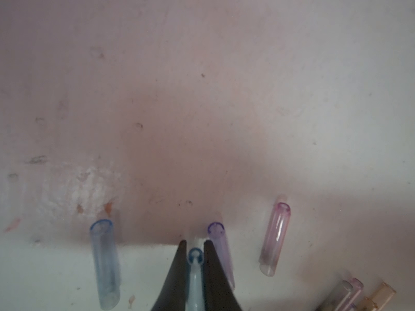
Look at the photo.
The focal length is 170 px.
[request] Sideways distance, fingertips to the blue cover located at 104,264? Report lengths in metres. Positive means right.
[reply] -0.05
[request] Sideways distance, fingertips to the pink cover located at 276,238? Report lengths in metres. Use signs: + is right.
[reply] 0.05
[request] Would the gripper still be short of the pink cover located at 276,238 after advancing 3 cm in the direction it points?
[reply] Nope.
